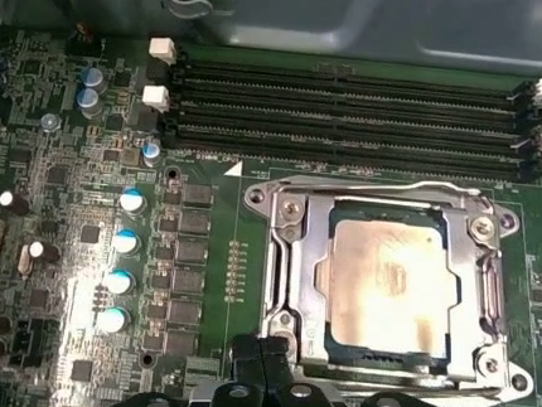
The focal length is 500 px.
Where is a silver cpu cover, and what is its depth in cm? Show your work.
Pixel: (385, 271)
Edges: (265, 287), (502, 296)
Apparent span = √((502 − 265)² + (296 − 287)²) = 237 px
Actual span ≈ 8.2 cm
Distance from the camera = focal length × actual span ÷ apparent span = 500 × 8.2 ÷ 237 = 17.3 cm
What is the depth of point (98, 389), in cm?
16.5
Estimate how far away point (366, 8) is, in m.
0.180
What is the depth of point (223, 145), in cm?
19.0
